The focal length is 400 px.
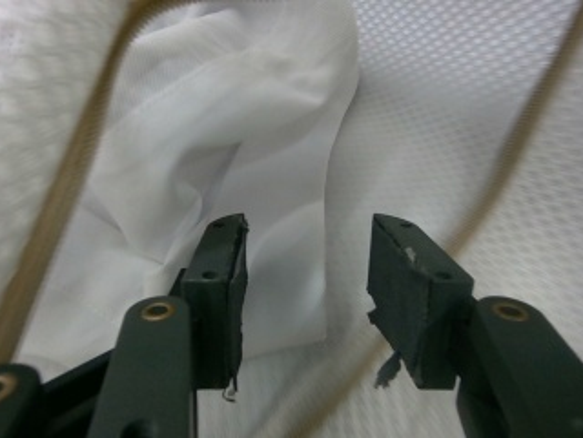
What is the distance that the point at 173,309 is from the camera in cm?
6.6

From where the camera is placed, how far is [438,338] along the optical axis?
0.228ft

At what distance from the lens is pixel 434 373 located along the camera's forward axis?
0.235 feet

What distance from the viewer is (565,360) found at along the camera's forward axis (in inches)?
2.11

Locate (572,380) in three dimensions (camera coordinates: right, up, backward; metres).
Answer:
(0.035, -0.020, -0.050)

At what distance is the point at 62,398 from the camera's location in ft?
0.19

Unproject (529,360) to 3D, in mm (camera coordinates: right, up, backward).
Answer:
(32, -19, -53)

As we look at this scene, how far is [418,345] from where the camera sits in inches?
2.79

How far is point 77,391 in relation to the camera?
0.197ft

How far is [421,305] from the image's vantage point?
6.9cm

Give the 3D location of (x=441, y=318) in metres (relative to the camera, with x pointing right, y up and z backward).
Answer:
(0.026, -0.017, -0.068)

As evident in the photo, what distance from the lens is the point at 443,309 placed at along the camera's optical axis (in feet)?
0.22
